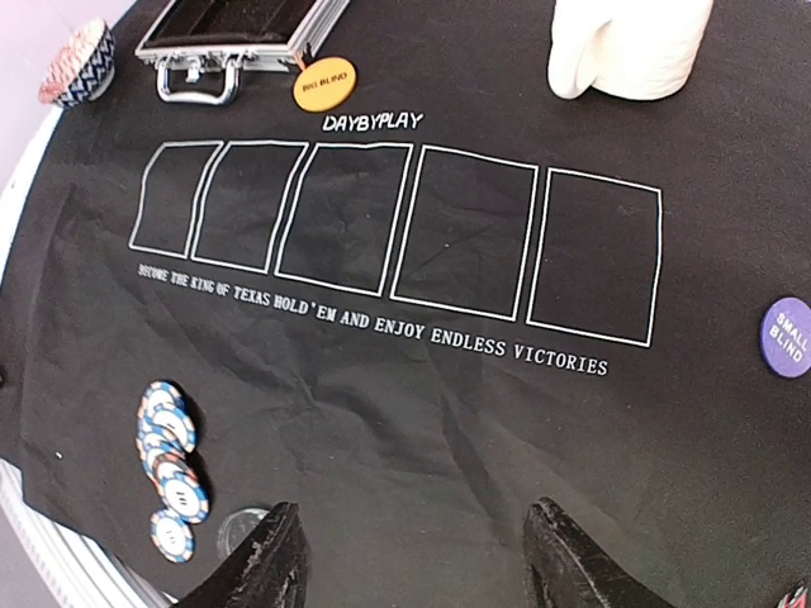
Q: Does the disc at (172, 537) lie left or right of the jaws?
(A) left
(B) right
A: A
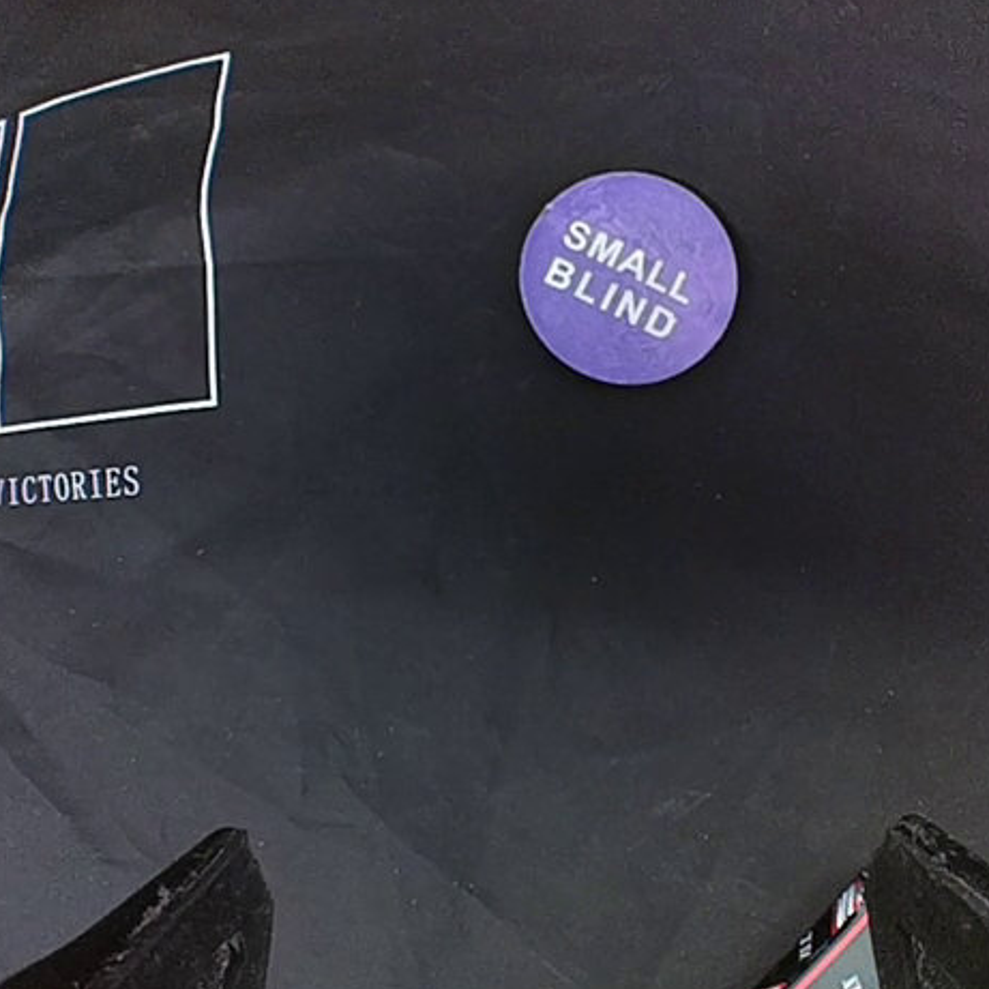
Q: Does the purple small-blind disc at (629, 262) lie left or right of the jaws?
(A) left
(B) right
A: B
